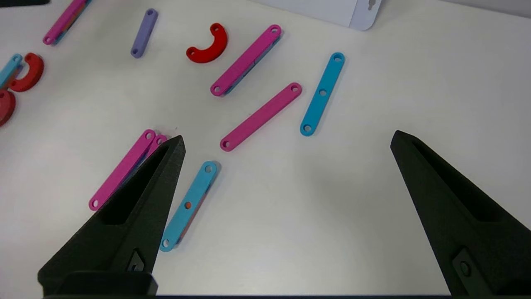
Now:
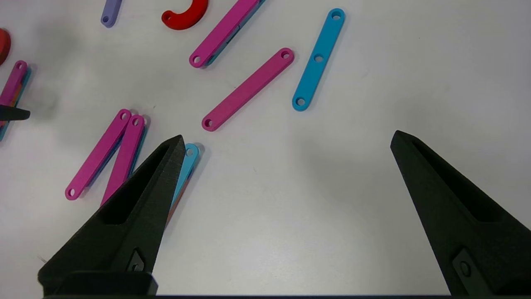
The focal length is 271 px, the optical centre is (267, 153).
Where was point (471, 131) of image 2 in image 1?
[450, 157]
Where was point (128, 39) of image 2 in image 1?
[154, 69]
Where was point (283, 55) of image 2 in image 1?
[292, 89]
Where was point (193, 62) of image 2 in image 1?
[213, 91]
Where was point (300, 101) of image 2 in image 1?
[307, 127]
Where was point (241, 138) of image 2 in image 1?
[254, 158]
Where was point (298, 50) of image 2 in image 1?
[304, 85]
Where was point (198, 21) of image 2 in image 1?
[217, 57]
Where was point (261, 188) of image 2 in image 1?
[272, 203]
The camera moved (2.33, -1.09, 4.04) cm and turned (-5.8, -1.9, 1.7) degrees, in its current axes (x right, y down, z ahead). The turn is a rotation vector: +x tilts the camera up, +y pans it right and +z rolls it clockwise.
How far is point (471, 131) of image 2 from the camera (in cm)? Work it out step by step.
Same point in image 1: (450, 157)
Lens distortion: small
Without the rotation = (450, 157) rotated by (5.8, 1.9, -1.7) degrees = (464, 124)
Parallax in x = 464 - 471 = -7 px, too small to triangulate
Estimated depth ≈ 24.4 cm
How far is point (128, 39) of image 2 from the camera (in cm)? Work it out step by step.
Same point in image 1: (154, 69)
Lens distortion: small
Without the rotation = (154, 69) rotated by (5.8, 1.9, -1.7) degrees = (158, 43)
Parallax in x = 158 - 128 = 30 px
Pixels from centre = 158 - 267 = -109 px
Depth = (focal length * move right - pixels from centre * move ahead) / parallax = (271 * 2.33 - (-109) * 4.04) / 30 = (631.43 - (-440.36)) / 30 = 1071.79 / 30 = 35.7 cm
